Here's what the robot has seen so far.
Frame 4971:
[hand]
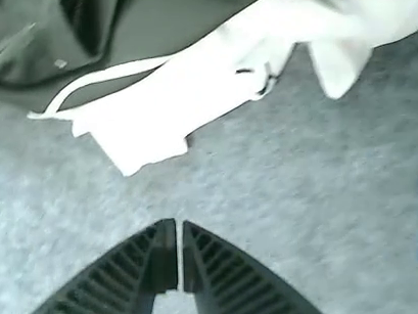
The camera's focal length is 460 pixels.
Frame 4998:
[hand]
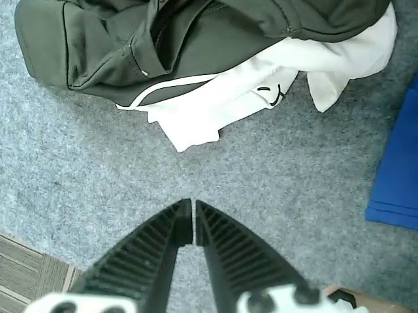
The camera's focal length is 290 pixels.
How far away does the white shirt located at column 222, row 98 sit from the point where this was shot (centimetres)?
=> 21.8 cm
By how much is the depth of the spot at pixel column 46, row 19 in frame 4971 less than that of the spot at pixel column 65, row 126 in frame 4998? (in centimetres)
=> 8.2 cm
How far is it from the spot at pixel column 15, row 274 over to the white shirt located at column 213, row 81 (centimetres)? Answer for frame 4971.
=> 18.0 cm
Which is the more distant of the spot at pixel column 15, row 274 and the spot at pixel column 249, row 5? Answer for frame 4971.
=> The spot at pixel column 15, row 274
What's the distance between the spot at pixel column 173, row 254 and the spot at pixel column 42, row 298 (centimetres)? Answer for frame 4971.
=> 20.2 cm
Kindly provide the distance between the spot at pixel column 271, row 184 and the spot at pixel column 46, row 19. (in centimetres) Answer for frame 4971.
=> 14.0 cm
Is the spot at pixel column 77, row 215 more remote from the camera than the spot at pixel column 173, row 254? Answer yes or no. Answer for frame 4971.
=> Yes
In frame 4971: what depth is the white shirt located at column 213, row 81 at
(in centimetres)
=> 22.3 cm
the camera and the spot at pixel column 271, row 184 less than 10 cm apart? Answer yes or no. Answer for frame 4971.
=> No
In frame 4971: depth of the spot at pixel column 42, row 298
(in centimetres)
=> 29.1 cm
